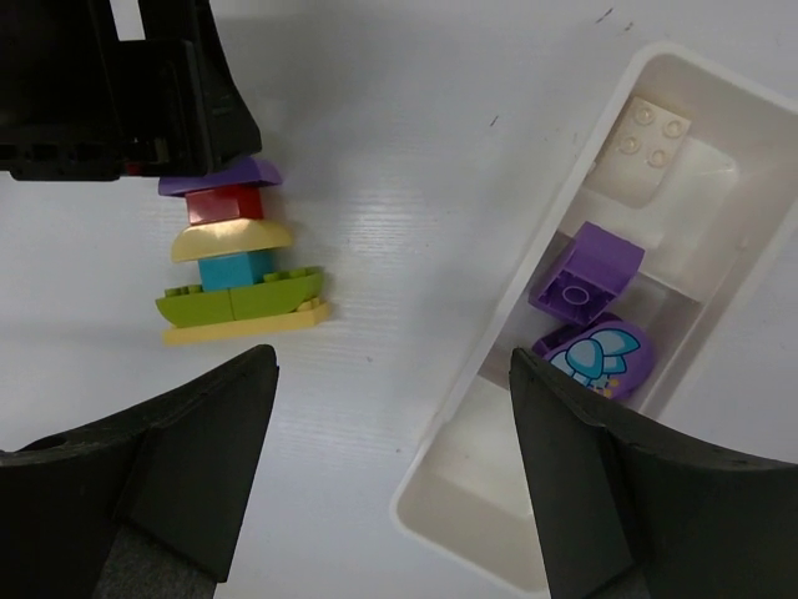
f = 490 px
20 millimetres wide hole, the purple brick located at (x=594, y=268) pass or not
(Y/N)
N.
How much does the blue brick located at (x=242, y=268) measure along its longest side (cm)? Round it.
4 centimetres.
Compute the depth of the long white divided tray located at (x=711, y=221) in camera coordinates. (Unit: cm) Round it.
27 centimetres.
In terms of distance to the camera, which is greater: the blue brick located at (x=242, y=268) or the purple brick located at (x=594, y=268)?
The blue brick.
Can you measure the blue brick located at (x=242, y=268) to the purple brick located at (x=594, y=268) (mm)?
189 millimetres.
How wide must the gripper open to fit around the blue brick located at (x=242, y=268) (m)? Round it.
0.02 metres.
